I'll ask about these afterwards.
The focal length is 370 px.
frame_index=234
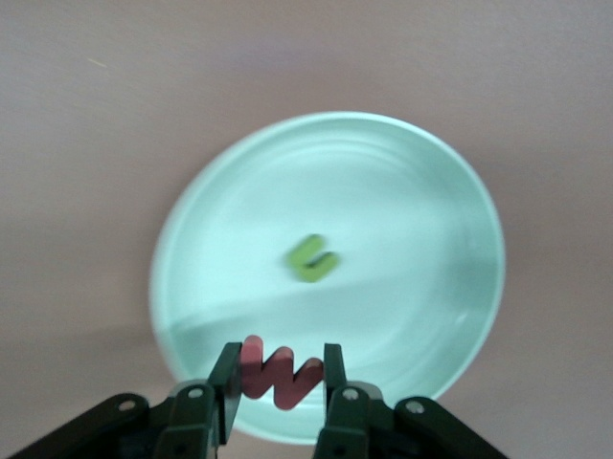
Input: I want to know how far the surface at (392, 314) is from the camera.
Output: The depth of the surface at (392, 314) is 0.241 m.
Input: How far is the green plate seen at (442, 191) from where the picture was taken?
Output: The distance between the lens and the green plate seen at (442, 191) is 0.217 m.
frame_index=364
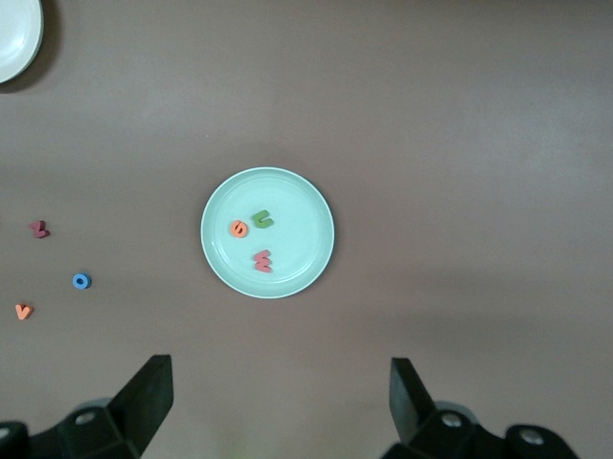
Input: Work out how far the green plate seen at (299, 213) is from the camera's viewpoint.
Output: In camera coordinates, the green plate seen at (299, 213) has a depth of 0.566 m.
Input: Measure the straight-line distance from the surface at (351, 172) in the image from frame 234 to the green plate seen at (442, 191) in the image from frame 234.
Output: Measured in 3D, the distance from the surface at (351, 172) in the image from frame 234 to the green plate seen at (442, 191) in the image from frame 234 is 0.055 m.
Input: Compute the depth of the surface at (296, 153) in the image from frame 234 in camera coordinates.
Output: Looking through the camera, the surface at (296, 153) in the image from frame 234 is about 0.200 m away.
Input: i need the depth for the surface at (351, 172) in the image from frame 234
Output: The z-distance from the camera to the surface at (351, 172) in the image from frame 234 is 0.211 m.
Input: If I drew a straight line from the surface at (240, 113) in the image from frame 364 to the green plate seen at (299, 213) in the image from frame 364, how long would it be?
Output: A string stretched from the surface at (240, 113) in the image from frame 364 to the green plate seen at (299, 213) in the image from frame 364 would measure 0.172 m.
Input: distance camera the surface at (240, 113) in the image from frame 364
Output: The distance from the camera to the surface at (240, 113) in the image from frame 364 comes out to 0.548 m.
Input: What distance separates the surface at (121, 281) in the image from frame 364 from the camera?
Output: Seen from the camera, the surface at (121, 281) in the image from frame 364 lies at a depth of 0.595 m.
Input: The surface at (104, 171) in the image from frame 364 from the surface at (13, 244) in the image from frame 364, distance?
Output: The distance of the surface at (104, 171) in the image from frame 364 from the surface at (13, 244) in the image from frame 364 is about 0.197 m.
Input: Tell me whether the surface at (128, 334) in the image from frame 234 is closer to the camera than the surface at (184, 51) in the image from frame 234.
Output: No
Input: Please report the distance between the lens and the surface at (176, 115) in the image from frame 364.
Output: Relative to the camera, the surface at (176, 115) in the image from frame 364 sits at a depth of 0.551 m.
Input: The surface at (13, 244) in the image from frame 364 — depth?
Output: Measured from the camera, the surface at (13, 244) in the image from frame 364 is 0.589 m away.
